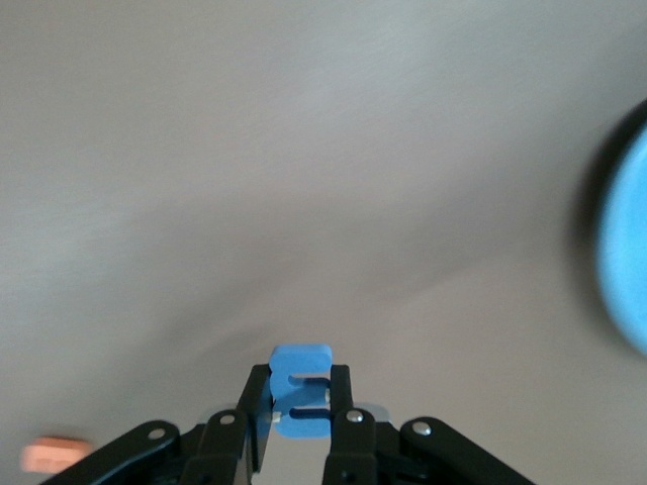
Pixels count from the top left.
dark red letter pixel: Not in view
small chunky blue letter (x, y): (301, 404)
